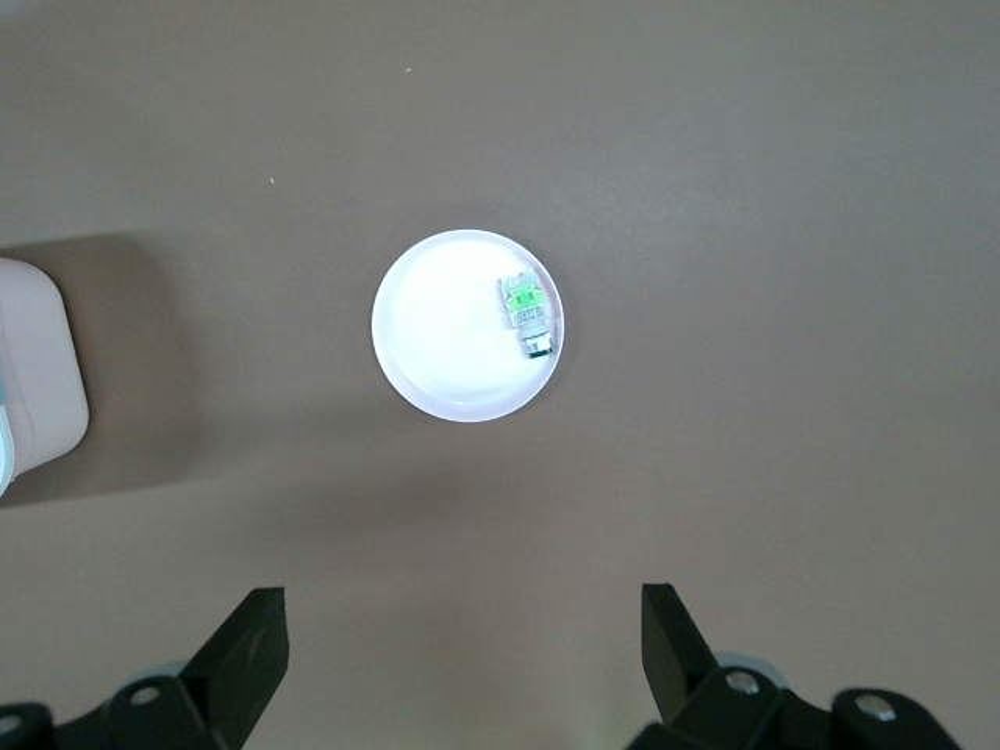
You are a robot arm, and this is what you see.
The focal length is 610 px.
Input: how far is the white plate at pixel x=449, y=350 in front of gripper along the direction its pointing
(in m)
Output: 0.440 m
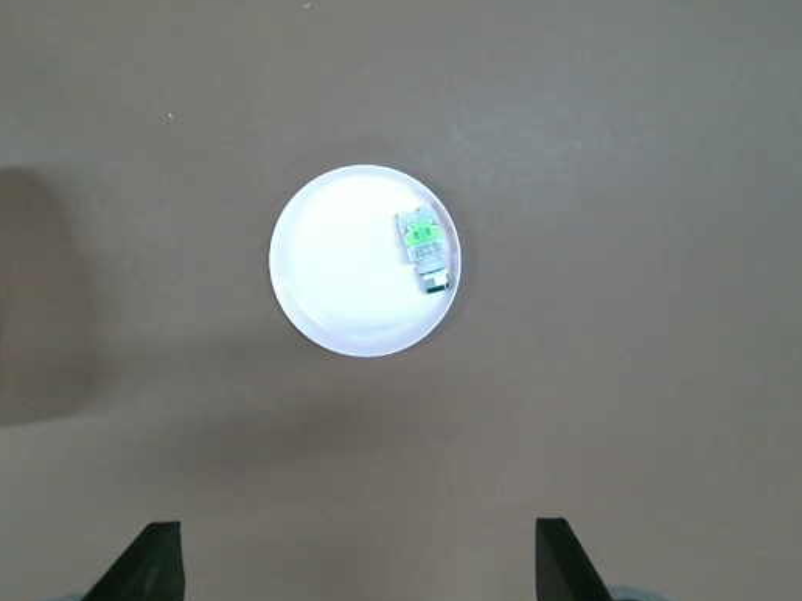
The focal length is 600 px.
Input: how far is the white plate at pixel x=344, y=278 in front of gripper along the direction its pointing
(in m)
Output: 0.439 m
